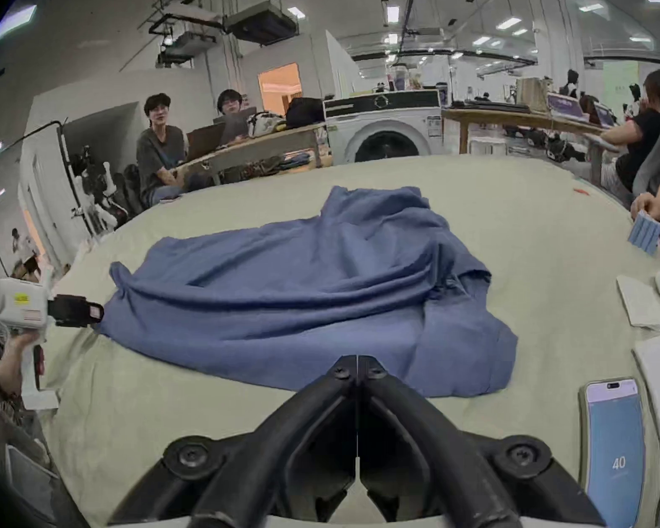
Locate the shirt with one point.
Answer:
(300, 292)

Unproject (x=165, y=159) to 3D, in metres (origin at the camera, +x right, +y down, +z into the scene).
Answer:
(-1.254, -0.753, 1.412)

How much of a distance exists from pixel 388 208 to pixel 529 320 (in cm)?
25.8

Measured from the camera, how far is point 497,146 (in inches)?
60.53

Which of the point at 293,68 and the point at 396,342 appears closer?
the point at 396,342

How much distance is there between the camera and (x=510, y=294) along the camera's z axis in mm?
206

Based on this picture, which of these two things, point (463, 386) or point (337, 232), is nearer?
point (463, 386)

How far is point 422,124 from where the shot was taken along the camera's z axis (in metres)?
0.98

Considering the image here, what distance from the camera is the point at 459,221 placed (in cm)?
35.4

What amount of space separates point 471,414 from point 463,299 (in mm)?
114

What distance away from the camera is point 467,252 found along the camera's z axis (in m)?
0.25

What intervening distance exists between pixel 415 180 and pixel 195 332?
583 mm

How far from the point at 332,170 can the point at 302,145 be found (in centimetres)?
51.0

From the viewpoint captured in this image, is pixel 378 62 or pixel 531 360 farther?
pixel 378 62

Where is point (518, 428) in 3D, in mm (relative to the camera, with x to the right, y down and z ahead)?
(129, 121, 106)

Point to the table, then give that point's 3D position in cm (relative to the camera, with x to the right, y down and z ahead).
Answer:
[520, 211], at (35.2, -9.5, 33.9)

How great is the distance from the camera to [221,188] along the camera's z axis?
3.448 feet

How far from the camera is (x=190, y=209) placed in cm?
82.1

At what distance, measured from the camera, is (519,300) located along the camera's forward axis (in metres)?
0.20
